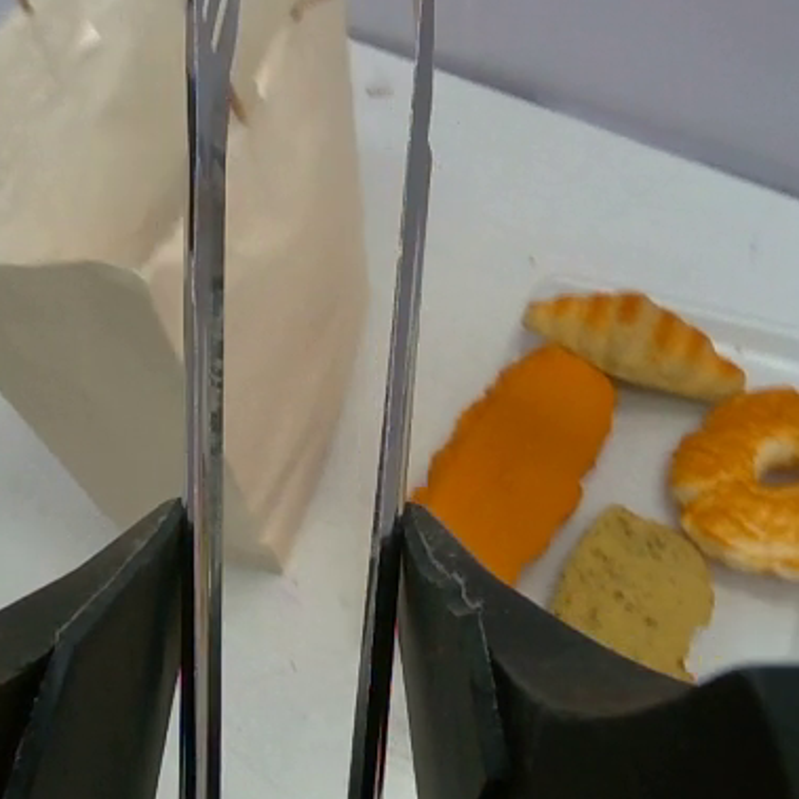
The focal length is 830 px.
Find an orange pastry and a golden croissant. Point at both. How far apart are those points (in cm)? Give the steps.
Orange pastry: pixel (502, 488), depth ≈ 52.4 cm
Golden croissant: pixel (625, 334), depth ≈ 55.8 cm
Difference in the image plane ≈ 13.6 cm
Depth difference = 55.8 - 52.4 = 3.4 cm
Distance = sqrt(difference in the image plane^2 + depth difference^2) = sqrt(13.6^2 + 3.4^2) = 14.0 cm
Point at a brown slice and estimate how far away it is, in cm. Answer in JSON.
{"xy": [633, 589], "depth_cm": 50.6}
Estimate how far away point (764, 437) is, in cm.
52.3
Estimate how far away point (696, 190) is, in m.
0.69
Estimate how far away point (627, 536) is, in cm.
52.2
